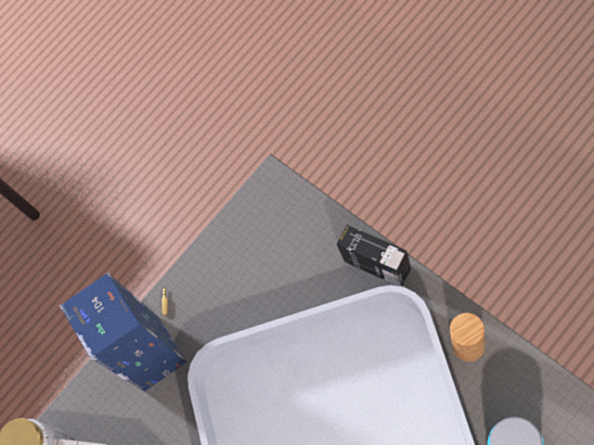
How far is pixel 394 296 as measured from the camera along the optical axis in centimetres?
127.8

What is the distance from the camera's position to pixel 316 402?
128.2 cm

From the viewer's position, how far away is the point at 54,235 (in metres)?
2.459

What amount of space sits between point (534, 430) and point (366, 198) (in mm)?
1284

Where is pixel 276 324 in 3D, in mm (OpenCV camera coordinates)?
(-26, 128, 1273)

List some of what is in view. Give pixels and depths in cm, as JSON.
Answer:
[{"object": "cylinder", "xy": [468, 336], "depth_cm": 119.5}]

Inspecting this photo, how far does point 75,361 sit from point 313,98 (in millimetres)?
840

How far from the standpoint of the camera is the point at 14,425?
1.231 m

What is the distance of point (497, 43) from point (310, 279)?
1.280 metres

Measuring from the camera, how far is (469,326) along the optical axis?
1200 millimetres

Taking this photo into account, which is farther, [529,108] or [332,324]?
[529,108]

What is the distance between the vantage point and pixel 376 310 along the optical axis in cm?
131.1

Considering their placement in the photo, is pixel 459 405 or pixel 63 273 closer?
pixel 459 405

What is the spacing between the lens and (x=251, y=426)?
1286 mm

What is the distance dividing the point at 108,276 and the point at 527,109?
1427mm

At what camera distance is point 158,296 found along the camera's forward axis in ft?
4.515

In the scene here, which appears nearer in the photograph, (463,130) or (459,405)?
(459,405)

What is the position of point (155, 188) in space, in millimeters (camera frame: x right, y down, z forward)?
(-343, -82, 2453)
